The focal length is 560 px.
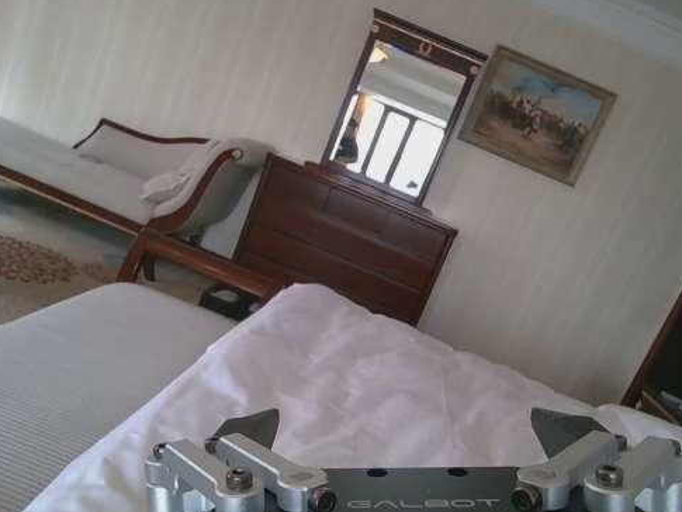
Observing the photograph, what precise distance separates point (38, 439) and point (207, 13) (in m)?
3.184

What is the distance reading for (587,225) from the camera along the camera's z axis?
11.303ft

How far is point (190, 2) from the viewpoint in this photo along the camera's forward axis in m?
3.516

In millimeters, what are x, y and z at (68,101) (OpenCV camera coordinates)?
(-1718, -968, 3679)

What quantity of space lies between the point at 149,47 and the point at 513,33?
2222 millimetres

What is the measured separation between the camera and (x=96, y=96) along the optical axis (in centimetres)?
365.4

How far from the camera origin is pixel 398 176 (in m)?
3.507

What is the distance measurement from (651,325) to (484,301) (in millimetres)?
1109

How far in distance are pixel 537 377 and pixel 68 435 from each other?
3.256 metres

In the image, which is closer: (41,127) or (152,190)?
(152,190)

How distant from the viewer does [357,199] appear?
10.233 ft

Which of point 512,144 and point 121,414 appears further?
point 512,144

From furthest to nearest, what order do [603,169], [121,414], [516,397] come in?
[603,169]
[516,397]
[121,414]

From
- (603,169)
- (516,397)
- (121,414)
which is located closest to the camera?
(121,414)

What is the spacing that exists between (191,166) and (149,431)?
2545 mm

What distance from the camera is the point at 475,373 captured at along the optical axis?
4.896 ft

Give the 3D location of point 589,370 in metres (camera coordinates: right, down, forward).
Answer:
(1.660, 0.763, 3.560)

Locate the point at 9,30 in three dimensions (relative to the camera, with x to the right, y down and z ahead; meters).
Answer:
(-2.045, -1.390, 3.650)

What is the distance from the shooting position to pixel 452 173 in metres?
3.493

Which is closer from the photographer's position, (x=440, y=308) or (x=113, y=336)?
(x=113, y=336)

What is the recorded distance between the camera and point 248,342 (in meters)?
1.064

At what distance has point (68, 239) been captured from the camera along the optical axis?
10.183ft

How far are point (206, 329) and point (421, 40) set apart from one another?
8.094 ft
